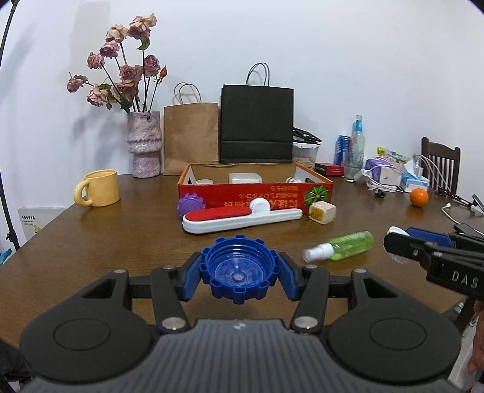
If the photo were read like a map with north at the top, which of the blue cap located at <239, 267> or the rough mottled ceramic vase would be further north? The rough mottled ceramic vase
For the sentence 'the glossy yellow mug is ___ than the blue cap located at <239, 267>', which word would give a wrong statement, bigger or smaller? Smaller
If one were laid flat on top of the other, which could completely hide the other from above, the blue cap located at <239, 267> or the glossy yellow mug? The glossy yellow mug
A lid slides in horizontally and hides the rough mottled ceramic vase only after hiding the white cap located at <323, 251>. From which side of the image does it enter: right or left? Right
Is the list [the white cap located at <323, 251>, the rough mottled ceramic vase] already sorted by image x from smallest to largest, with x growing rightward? No
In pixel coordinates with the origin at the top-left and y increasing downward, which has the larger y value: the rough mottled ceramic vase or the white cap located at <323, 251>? The white cap
